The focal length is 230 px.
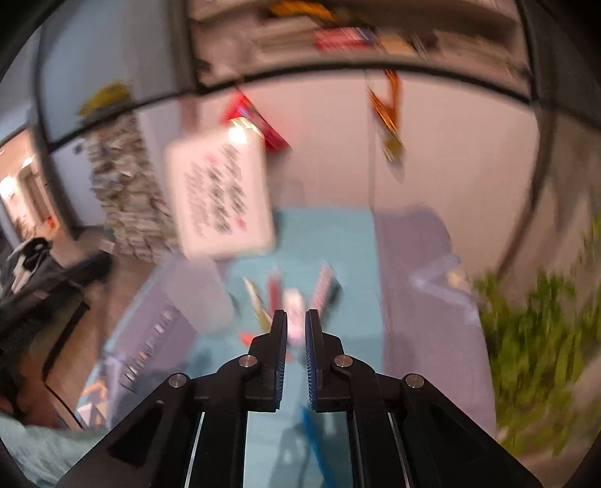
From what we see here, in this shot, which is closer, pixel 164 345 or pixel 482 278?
pixel 164 345

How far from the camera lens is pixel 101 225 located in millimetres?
1813

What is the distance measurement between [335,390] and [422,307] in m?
0.28

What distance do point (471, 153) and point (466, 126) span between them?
0.08 metres

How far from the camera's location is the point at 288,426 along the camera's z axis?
199mm

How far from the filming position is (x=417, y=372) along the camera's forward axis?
22.3 centimetres

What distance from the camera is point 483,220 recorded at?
0.56 meters

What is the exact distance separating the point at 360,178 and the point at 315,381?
63.4 centimetres

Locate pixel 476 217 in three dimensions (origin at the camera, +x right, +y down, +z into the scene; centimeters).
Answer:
(56.2, -12.3, 56.6)

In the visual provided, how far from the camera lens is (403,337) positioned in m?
0.26

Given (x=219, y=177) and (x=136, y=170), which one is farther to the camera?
(x=136, y=170)

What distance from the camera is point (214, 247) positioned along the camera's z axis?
42.1 cm

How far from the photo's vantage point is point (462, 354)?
0.22 metres

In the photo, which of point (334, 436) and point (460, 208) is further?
point (460, 208)

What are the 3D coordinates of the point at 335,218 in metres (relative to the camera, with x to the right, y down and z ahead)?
(0.079, -0.082, 0.489)

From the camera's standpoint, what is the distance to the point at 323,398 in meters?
0.07

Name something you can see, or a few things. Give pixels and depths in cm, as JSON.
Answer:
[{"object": "cup", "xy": [203, 297], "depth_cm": 25.1}, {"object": "striped pen", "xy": [325, 285], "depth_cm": 34.7}, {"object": "red pen", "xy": [274, 289], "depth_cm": 34.5}, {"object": "white eraser", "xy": [293, 304], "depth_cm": 30.9}, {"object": "blue pen", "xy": [314, 443], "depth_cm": 18.1}]

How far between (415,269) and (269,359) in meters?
0.33
